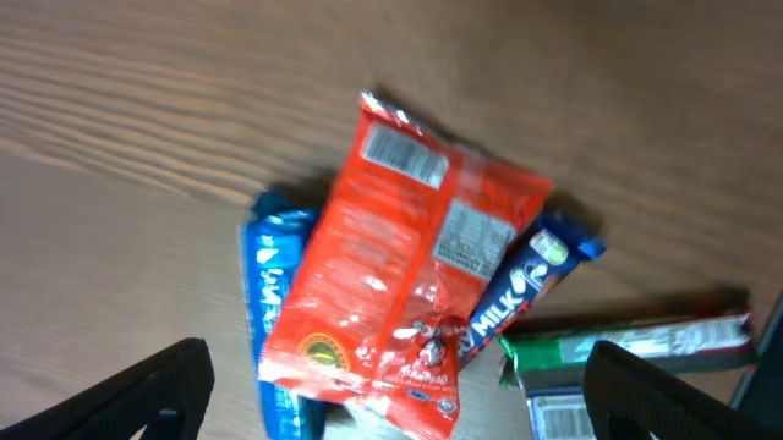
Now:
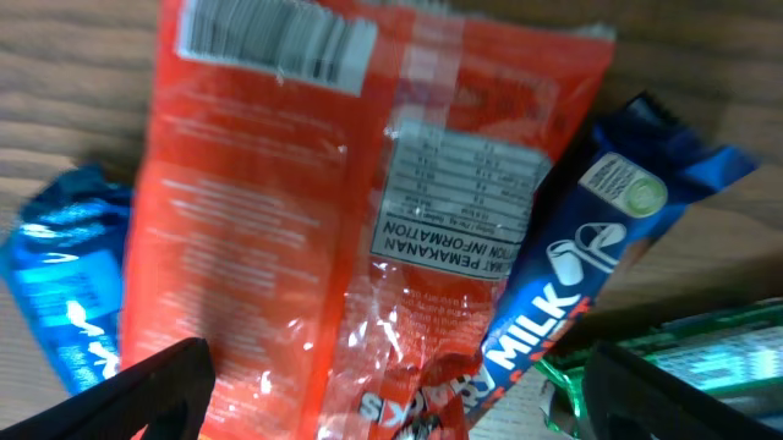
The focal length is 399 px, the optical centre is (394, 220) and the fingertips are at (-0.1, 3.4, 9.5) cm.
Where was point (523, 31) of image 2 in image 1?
[512, 171]
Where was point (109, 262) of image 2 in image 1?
[297, 241]
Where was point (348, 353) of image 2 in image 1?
[412, 300]
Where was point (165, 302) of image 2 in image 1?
[327, 264]
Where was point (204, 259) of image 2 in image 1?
[353, 246]
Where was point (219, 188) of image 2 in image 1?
[368, 216]
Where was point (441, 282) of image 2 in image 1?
[459, 275]
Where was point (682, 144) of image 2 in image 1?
[577, 234]
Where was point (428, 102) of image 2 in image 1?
[466, 195]
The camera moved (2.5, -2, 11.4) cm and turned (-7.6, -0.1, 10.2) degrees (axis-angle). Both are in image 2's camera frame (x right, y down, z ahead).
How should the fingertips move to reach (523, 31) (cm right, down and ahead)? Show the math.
In image 1: (512, 171)
Lens distortion: small
Corrected for the turn = (512, 171) rotated by (7.6, 0.1, -10.2) degrees = (501, 95)
Parallax in y = 95 - 31 = 64 px
Pixels from centre = 95 - 220 = -125 px
Depth = (focal length · move down - pixels from centre · move ahead) / parallax = (399 · (-2) - (-125) · 11.4) / 64 = (-798 - (-1425)) / 64 = 627 / 64 = 9.8 cm
Right of the camera = (x - centre x) · depth / focal length = (523 - 394) · 9.8 / 399 = 3.2 cm
Down from the camera = (y - centre y) · depth / focal length = (31 - 220) · 9.8 / 399 = -4.6 cm
From the fingertips = (right, down, depth) - fingertips = (3.2, -4.6, 9.8) - (-0.1, 3.4, 9.5) = (3.3, -8.0, 0.3) cm
Would the fingertips close on that exact spot? no
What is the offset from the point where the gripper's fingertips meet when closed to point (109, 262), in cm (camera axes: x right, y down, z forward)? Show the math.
In image 1: (297, 241)
Lens distortion: small
Corrected for the turn = (297, 241) rotated by (7.6, 0.1, -10.2) degrees = (298, 205)
Parallax in x = 298 - 109 = 189 px
Pixels from centre = 298 - 394 = -96 px
Depth = (focal length · move right - pixels from centre · move ahead) / parallax = (399 · 2.5 - (-96) · 11.4) / 189 = (997.5 - (-1094.4)) / 189 = 2091.9 / 189 = 11.1 cm
Right of the camera = (x - centre x) · depth / focal length = (109 - 394) · 11.1 / 399 = -7.9 cm
Down from the camera = (y - centre y) · depth / focal length = (262 - 220) · 11.1 / 399 = 1.2 cm
From the fingertips = (right, down, depth) - fingertips = (-7.9, 1.2, 11.1) - (-0.1, 3.4, 9.5) = (-7.8, -2.2, 1.6) cm
Would the fingertips close on that exact spot? no
